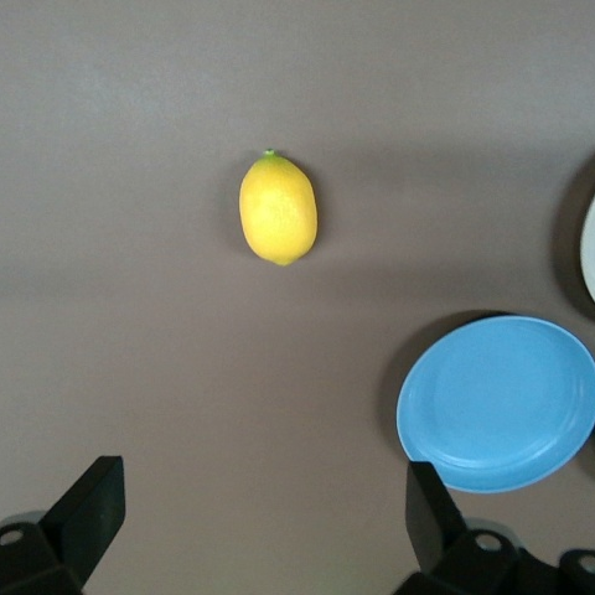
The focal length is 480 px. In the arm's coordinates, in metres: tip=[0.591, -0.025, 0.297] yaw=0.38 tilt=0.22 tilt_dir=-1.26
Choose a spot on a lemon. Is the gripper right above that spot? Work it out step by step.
Lemon: at (277, 195)
Going straight down, the gripper lands at: (289, 273)
Gap right in the picture: about -0.006 m
Gap up in the picture: about 0.077 m
Picture right, in the arm's axes = (cos(yaw), sin(yaw)) = (cos(0.38), sin(0.38)) = (0.929, 0.371)
Picture up, in the arm's axes = (-sin(yaw), cos(yaw)) = (-0.371, 0.929)
Move = gap right * picture right + gap up * picture up = -0.006 * (0.929, 0.371) + 0.077 * (-0.371, 0.929) = (-0.034, 0.069) m
Target = tip + move = (0.591, -0.025) + (-0.034, 0.069) = (0.557, 0.044) m
Distance to move = sqrt((-0.034)^2 + 0.069^2) = 0.077 m
Lined up (within 0.02 m)? 0.077 >= 0.02, so no
